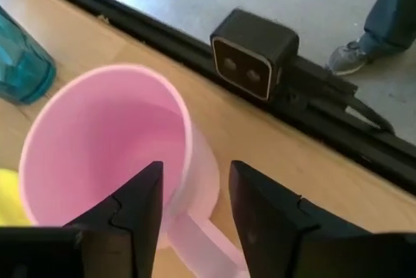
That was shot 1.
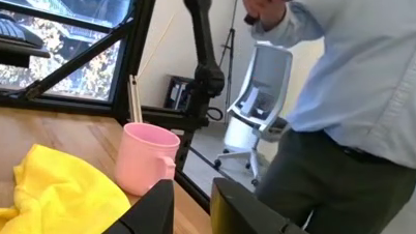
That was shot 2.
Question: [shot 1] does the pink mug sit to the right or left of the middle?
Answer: left

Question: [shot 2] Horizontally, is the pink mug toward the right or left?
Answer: left

